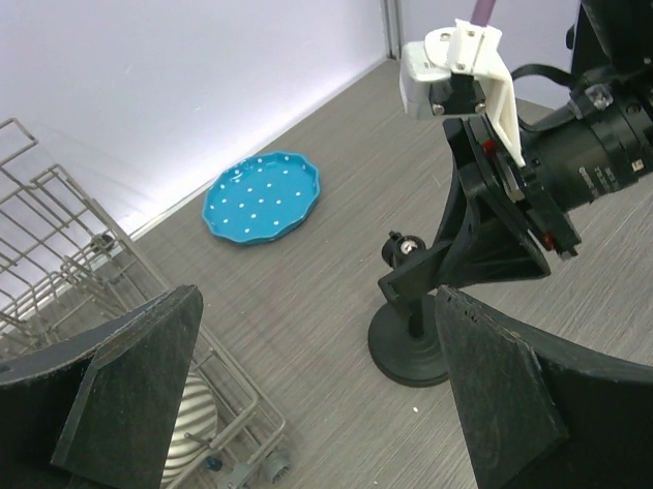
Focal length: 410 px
Query: Say the depth of point (198,177).
A. 0.401 m
B. 0.747 m
C. 0.216 m
Result: B.
Query: What's the z-distance of point (294,369) from the camera?
A. 0.220 m
B. 0.101 m
C. 0.477 m
D. 0.047 m
Result: C.
Query: How far does point (622,466) lie from the point of view of this shot?
A. 0.062 m
B. 0.044 m
C. 0.087 m
Result: A.
Query: Checking: how far is point (444,368) from my camera right now?
A. 0.233 m
B. 0.428 m
C. 0.785 m
Result: B.
Query: Is point (84,50) at less than 1 m from the camera?
A. No
B. Yes
Result: B.
